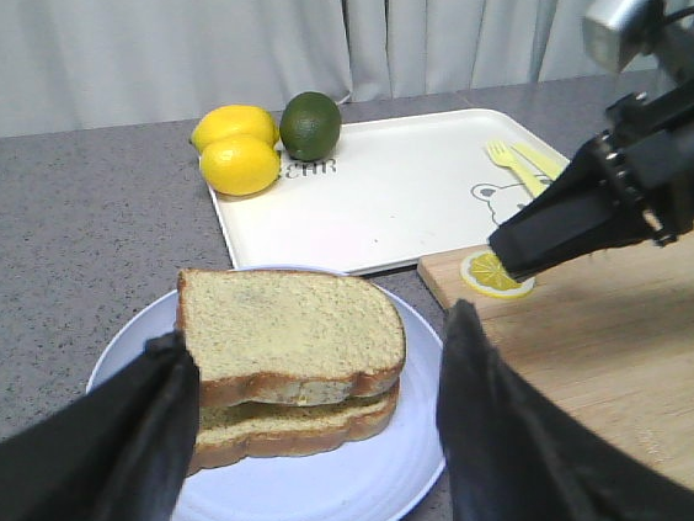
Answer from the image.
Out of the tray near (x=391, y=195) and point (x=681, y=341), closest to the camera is point (x=681, y=341).
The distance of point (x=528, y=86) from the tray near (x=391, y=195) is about 374 millimetres.
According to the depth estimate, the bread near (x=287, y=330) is 365 millimetres from the camera.
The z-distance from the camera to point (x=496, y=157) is 666 millimetres.
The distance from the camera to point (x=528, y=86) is 855 millimetres.
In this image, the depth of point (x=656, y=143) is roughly 259 millimetres.
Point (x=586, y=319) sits 445 millimetres from the camera.
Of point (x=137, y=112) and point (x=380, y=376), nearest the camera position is point (x=380, y=376).
